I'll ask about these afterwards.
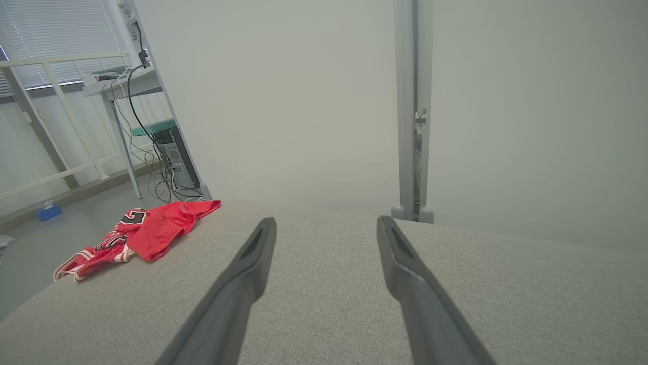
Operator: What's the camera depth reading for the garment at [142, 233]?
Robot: 43.1cm
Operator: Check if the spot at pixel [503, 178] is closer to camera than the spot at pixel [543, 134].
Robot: No
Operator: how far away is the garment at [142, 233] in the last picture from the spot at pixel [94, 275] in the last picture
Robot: 10.0cm
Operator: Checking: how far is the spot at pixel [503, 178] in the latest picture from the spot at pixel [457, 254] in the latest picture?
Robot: 32.8cm
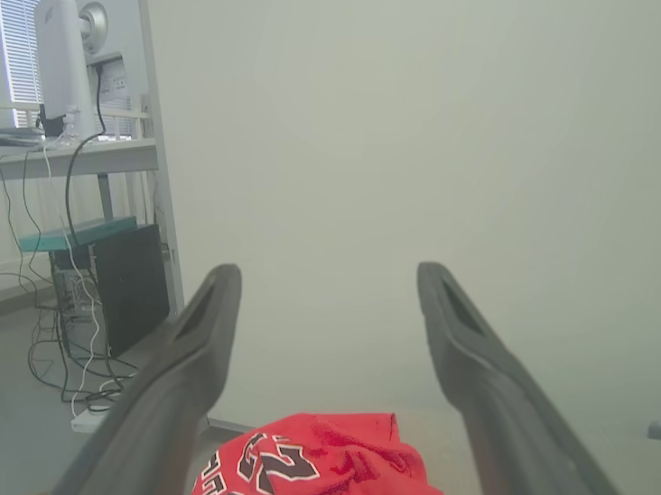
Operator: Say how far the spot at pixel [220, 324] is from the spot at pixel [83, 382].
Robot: 157.2cm
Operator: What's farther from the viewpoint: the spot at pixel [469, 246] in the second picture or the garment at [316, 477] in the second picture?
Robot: The spot at pixel [469, 246] in the second picture
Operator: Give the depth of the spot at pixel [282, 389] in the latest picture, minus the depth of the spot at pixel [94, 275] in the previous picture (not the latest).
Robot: 55.7cm
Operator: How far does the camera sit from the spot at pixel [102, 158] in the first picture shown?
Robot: 190.2cm
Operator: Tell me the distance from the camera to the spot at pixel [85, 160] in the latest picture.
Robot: 102.2cm
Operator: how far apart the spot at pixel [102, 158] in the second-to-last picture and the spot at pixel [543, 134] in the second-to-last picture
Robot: 258.4cm
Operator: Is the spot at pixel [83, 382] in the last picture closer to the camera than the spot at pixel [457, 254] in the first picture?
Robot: No
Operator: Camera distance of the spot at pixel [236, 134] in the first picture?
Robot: 91.0cm
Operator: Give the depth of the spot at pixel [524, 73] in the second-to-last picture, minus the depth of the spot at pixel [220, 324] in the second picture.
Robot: 35.7cm
